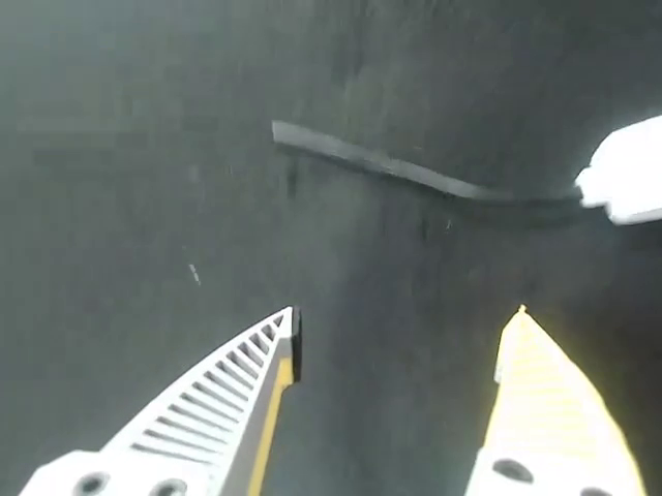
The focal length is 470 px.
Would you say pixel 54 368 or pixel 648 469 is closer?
pixel 648 469

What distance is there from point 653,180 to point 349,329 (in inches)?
4.52

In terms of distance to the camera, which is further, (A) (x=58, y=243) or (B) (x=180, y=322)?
(A) (x=58, y=243)

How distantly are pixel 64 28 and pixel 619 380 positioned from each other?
345 millimetres

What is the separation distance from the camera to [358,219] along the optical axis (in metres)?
0.198

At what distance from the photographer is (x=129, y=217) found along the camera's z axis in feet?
0.783

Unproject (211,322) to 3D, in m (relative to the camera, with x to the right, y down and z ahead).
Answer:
(-0.047, 0.036, 0.208)

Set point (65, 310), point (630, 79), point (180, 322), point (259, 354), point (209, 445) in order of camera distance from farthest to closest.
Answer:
point (65, 310), point (180, 322), point (630, 79), point (259, 354), point (209, 445)

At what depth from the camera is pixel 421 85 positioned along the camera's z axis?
0.206m

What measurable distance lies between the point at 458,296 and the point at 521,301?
0.022 metres

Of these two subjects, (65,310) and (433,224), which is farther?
(65,310)

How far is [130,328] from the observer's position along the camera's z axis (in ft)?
0.722

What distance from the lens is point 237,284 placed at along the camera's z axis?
0.209 meters

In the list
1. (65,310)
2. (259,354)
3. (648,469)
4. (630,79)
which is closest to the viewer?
(259,354)

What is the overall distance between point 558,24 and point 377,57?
7.6cm

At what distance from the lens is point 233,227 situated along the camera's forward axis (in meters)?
0.217

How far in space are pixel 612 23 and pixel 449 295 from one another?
127mm

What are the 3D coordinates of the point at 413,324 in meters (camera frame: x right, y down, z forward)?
(0.036, 0.032, 0.180)

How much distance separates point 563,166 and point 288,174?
0.113 m

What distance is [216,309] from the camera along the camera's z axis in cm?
20.9

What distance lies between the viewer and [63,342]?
23.0 cm

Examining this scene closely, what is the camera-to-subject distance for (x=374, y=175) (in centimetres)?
20.2

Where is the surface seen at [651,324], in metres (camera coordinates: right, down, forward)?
(0.109, 0.027, 0.155)
